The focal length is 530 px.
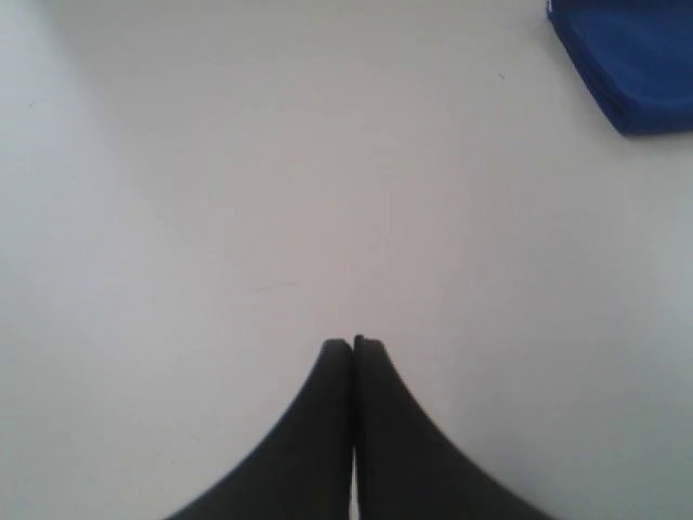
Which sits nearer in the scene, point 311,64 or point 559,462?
point 559,462

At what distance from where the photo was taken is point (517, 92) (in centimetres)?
37.3

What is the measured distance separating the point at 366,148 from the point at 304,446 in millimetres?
286

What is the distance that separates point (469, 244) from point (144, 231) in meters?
0.187

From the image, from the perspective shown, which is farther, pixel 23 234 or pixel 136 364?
pixel 23 234

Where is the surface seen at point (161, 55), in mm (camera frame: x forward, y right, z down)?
(475, -162, -159)

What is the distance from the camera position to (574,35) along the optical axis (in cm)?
38.9

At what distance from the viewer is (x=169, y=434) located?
22.5 centimetres

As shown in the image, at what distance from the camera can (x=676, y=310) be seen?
241mm

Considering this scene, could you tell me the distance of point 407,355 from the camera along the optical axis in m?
0.239

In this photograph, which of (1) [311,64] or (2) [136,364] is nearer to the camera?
(2) [136,364]

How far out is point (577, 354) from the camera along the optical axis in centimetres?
23.1

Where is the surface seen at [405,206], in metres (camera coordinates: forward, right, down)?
(0.306, 0.035, -0.017)

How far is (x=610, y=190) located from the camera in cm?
29.7

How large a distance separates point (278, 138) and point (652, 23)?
28.5cm

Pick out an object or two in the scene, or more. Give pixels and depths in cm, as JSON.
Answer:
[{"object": "folded towel", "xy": [633, 60], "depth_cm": 36.3}, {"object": "white table", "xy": [218, 195], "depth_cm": 33.1}]

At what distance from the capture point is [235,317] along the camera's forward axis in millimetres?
264

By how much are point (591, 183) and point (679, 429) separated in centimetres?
14.3
